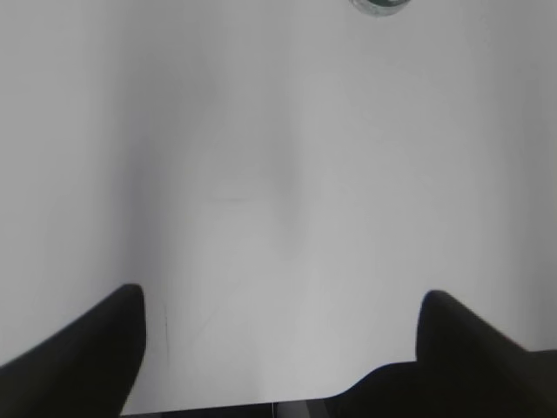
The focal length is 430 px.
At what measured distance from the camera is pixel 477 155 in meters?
0.385

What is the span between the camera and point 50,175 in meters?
0.367

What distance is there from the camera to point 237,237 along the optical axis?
1.215 feet

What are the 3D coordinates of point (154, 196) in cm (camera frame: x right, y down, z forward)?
(-10.7, 0.2, 37.0)

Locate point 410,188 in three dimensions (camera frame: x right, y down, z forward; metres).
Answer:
(0.117, -0.005, 0.380)

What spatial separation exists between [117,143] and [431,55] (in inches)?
11.42

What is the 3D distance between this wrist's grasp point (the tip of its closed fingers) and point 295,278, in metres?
0.253

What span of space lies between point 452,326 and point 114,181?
12.90 inches

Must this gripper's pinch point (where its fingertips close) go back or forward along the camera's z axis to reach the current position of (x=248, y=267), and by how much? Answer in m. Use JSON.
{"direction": "forward", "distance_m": 0.248}

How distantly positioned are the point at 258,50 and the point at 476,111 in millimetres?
203

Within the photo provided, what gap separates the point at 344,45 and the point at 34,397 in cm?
37.3

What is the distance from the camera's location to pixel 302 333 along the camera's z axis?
1.202 ft

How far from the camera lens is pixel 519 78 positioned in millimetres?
391

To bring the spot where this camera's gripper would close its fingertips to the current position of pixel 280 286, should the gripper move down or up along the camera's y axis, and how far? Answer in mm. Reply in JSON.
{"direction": "down", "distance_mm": 47}

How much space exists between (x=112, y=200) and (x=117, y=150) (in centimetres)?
4.4

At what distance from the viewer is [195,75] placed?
380mm

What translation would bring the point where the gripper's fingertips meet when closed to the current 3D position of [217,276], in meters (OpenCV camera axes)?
(-0.055, 0.038, 0.247)

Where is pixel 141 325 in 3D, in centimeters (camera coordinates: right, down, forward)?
(-3.7, 3.5, 11.6)

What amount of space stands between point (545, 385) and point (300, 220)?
0.984 ft

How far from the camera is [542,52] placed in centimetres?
39.4

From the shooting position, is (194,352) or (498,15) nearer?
(194,352)

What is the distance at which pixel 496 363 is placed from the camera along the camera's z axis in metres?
0.083

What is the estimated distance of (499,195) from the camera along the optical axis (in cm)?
38.2
